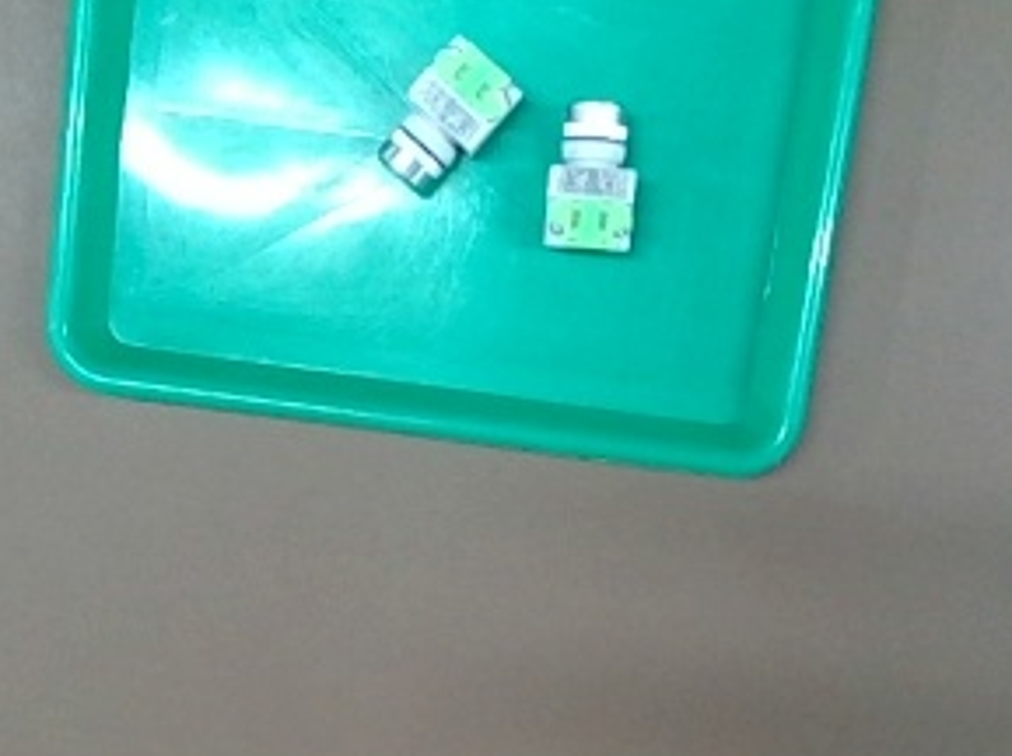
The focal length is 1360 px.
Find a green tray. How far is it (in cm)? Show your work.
Location: (250, 285)
Edge pixels: (66, 80), (843, 192)
Apparent size = √((843 − 66)² + (192 − 80)²) = 785 px
Real size ≈ 33.9 cm
Distance from the camera = focal length × real size / apparent size = 1360 × 33.9 / 785 = 58.7 cm
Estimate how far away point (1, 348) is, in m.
0.619
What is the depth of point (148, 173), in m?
0.608
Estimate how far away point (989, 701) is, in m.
0.658
